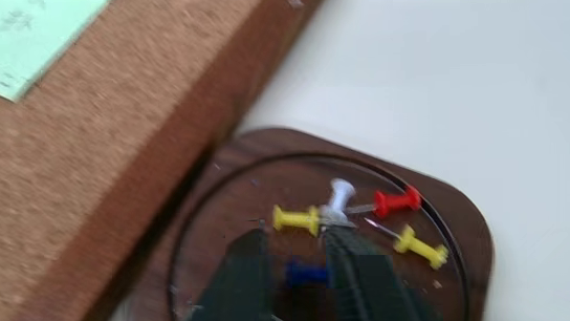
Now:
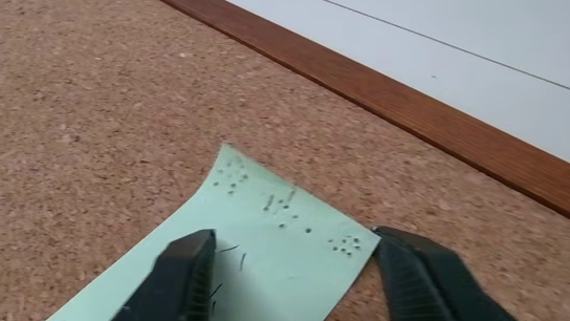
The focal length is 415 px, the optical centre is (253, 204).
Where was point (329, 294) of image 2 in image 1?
[93, 7]
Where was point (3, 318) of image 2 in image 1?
out of view
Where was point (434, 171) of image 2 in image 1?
out of view
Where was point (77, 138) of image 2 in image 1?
out of view
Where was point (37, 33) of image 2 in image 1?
out of view
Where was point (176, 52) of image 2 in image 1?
out of view
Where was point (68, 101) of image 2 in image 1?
out of view
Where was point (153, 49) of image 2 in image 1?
out of view
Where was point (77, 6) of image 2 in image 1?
out of view
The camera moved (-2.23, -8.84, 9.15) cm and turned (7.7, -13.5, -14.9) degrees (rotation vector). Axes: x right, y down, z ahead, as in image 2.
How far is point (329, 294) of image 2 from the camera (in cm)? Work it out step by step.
In image 1: (93, 7)
Lens distortion: small
With the camera's turn undone = (93, 7) rotated by (-7.7, 13.5, 14.9) degrees = (245, 60)
Disparity in y = 60 - 294 = -234 px
Pixels from centre = 60 - 204 = -144 px
Depth = (focal length * move down - pixels from centre * move ahead) / disparity = (415 * (-8.84) - (-144) * 9.15) / (-234) = (-3668.6 - (-1317.6)) / (-234) = -2351 / (-234) = 10.0 cm
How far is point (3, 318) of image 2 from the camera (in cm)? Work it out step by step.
In image 1: out of view, so can't triangulate
Estimated depth ~ 9.9 cm
